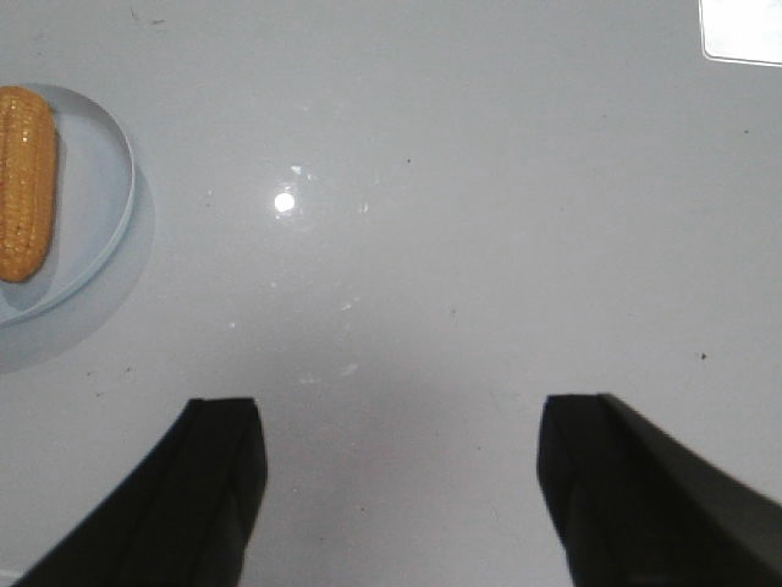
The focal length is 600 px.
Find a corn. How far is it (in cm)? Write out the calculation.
Position in the image: (28, 141)
Endpoints: (28, 89), (28, 278)
Apparent size = 278 − 89 = 189 px
Physical size ≈ 12.8 cm
Depth = focal length × physical size / apparent size = 600 × 12.8 / 189 = 40.6 cm
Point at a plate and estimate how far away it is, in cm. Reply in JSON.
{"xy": [95, 174], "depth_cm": 41.9}
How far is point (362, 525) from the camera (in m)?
0.33
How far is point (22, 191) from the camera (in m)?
0.38
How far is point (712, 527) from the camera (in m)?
0.07
